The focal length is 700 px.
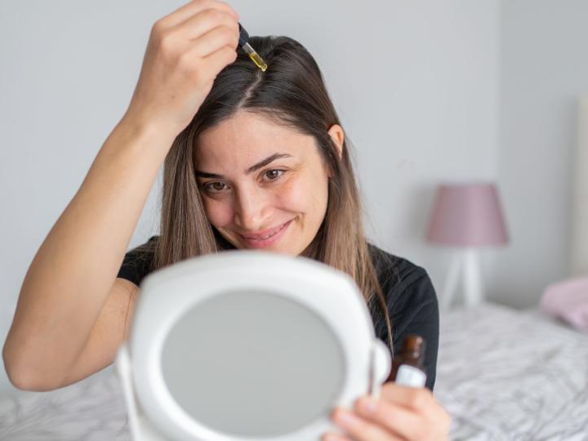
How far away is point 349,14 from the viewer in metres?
2.42

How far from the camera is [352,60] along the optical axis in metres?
2.45

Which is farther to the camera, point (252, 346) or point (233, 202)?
point (233, 202)

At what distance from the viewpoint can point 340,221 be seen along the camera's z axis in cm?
116

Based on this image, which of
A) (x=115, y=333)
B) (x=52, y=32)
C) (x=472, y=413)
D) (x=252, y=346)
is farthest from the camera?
(x=52, y=32)

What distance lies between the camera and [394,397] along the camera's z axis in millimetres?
492

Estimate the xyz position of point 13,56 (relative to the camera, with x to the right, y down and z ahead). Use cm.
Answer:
(-74, -43, 185)

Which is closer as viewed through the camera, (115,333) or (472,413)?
(115,333)

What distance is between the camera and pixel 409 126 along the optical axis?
265cm

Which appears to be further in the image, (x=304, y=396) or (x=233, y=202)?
(x=233, y=202)

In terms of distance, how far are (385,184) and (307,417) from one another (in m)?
2.23

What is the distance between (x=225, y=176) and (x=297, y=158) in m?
0.12

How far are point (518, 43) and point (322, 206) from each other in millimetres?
1982

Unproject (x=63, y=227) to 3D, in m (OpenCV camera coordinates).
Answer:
(-0.20, 0.01, 0.62)

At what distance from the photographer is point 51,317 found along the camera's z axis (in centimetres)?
61

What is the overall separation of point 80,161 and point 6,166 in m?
0.20

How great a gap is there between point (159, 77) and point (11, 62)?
144 centimetres

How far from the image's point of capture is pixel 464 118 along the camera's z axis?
110 inches

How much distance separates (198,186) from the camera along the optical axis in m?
1.07

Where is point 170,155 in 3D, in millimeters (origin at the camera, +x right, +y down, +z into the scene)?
(-185, -97, 1052)

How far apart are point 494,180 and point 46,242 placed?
2559 mm

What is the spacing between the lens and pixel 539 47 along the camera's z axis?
2.70 metres

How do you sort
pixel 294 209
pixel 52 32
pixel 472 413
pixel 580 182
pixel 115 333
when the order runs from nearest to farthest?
pixel 115 333 < pixel 294 209 < pixel 472 413 < pixel 52 32 < pixel 580 182
